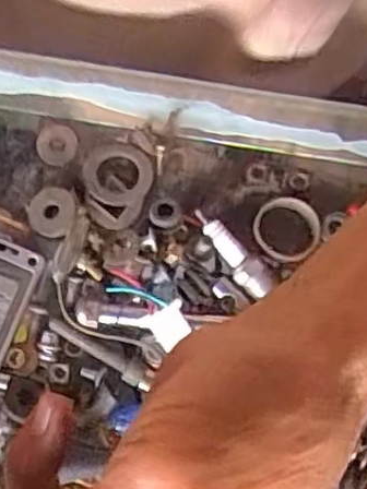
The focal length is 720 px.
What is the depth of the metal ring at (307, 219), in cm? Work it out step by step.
Opposite edges: (251, 228), (321, 228)
Actual size ~ 3.3 cm
Size in the image = 321 - 251 = 70 px
Depth = focal length * actual size / size in the image = 720 * 3.3 / 70 = 33.9 cm
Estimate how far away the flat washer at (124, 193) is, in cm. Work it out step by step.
Opposite edges: (81, 174), (154, 174)
Actual size ~ 3.5 cm
Size in the image = 154 - 81 = 73 px
Depth = focal length * actual size / size in the image = 720 * 3.5 / 73 = 34.5 cm
